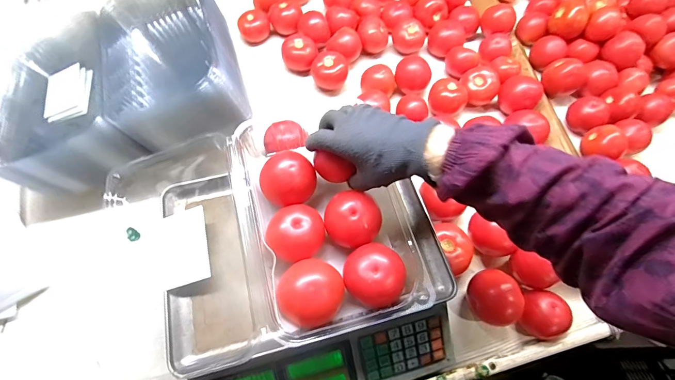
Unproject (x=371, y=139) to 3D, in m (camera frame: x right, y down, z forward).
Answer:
(0.035, -0.053, 0.352)

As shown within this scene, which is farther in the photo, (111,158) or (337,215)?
(111,158)

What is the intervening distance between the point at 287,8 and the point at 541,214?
2.201 feet

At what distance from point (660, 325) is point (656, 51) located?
0.779 meters

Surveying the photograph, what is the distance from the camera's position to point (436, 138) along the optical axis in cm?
33.5

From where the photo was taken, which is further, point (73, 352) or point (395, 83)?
point (395, 83)

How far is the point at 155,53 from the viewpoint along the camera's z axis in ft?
2.094

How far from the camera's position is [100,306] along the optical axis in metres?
0.531

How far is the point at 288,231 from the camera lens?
382mm

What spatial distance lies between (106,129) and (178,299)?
27.2cm

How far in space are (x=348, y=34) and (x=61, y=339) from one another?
0.723m

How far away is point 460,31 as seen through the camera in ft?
2.365

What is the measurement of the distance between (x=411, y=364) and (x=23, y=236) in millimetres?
586

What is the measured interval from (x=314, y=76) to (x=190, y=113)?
261 mm

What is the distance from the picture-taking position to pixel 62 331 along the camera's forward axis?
513mm

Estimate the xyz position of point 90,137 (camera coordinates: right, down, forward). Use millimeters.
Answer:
(-350, -74, 477)

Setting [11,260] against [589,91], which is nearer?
[11,260]

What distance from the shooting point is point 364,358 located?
16.75 inches

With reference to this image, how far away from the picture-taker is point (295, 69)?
2.354ft

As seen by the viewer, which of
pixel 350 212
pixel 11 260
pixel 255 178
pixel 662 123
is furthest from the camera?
pixel 662 123

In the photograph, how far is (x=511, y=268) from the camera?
51.5cm

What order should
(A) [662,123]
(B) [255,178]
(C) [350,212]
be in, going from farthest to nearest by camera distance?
(A) [662,123]
(B) [255,178]
(C) [350,212]

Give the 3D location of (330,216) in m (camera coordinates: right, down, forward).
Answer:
(-0.008, 0.031, 0.398)
